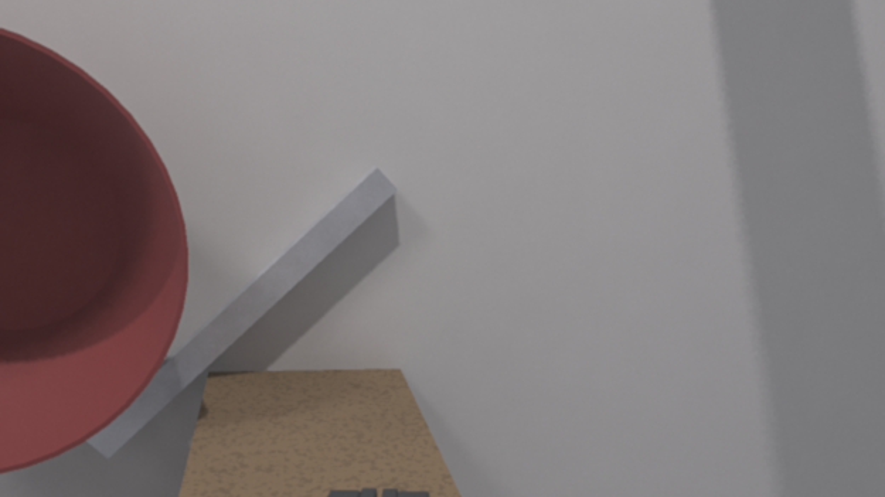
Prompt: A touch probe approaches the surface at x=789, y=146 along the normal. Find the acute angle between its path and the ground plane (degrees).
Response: 90°

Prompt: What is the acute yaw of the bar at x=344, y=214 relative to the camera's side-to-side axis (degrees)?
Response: 42°

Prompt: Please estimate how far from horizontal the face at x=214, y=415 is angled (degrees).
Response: 90°

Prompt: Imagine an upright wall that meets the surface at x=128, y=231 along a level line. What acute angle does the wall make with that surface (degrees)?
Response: 29°

